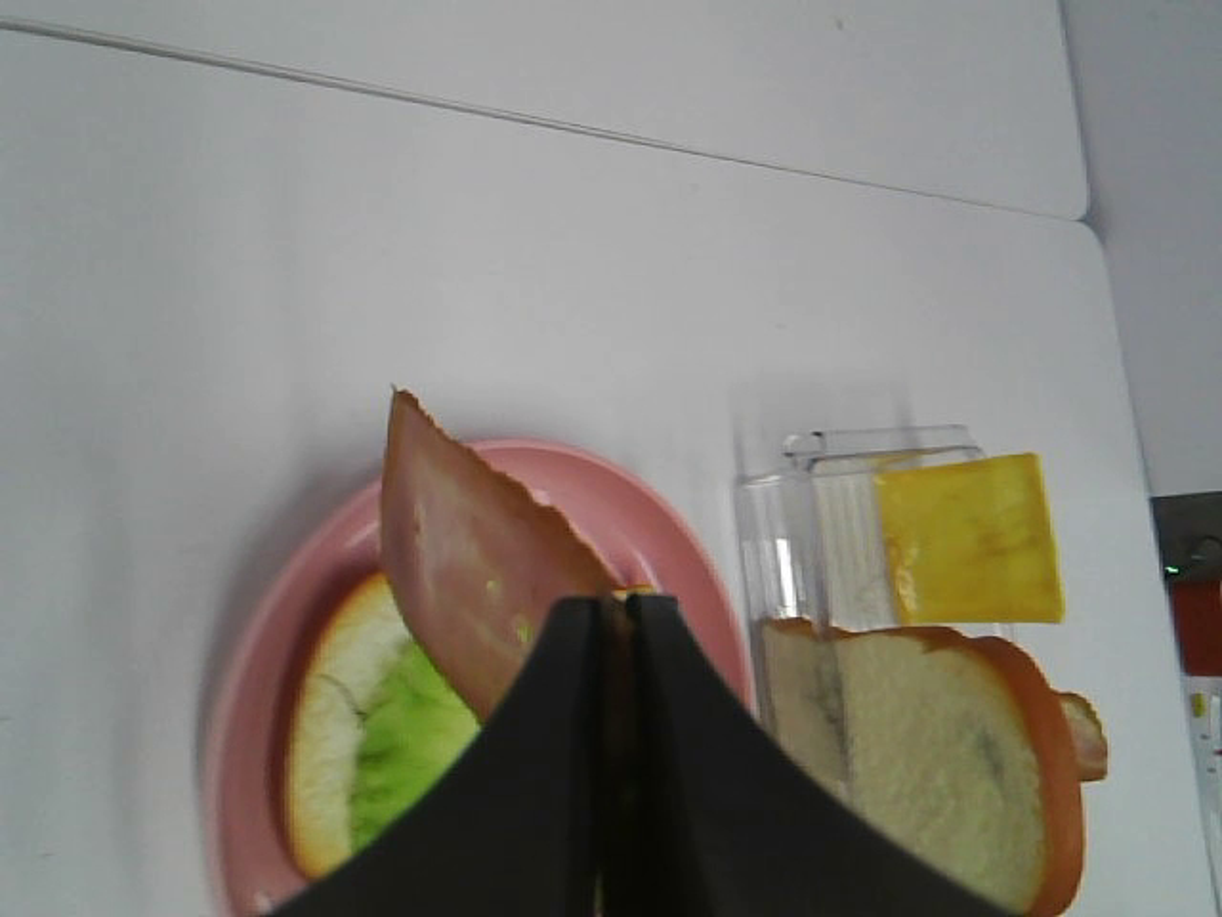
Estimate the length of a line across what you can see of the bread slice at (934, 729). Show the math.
Actual size ≈ 14.3 cm
Edges: (770, 623), (1081, 825)
Size in the image = √((1081 − 770)² + (825 − 623)²) = 371 px
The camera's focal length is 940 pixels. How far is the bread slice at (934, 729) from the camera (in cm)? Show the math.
Depth = focal length × actual size ÷ size in the image = 940 × 14.3 ÷ 371 = 36.2 cm
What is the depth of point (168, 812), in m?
0.281
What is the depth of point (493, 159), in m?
0.392
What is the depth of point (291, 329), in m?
0.329
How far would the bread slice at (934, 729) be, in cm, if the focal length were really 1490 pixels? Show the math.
Depth = focal length × actual size ÷ size in the image = 1490 × 14.3 ÷ 371 = 57.4 cm
